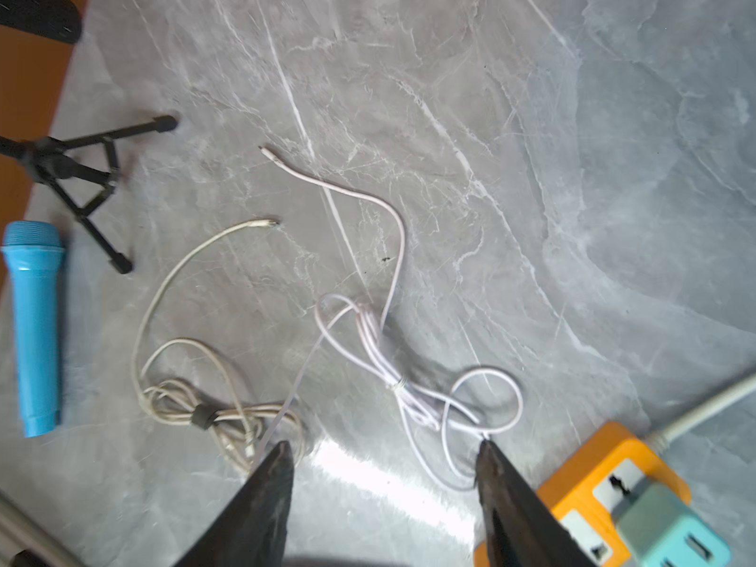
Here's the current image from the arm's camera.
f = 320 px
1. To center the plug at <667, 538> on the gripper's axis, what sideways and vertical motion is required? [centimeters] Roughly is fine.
You'd move 15 cm right and 11 cm down.
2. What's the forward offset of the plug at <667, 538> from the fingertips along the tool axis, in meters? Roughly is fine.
I'd say 0.03 m.
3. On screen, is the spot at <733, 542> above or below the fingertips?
In the picture, the spot at <733, 542> is below the fingertips.
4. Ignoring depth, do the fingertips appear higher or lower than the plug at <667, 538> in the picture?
The fingertips are higher in the picture.
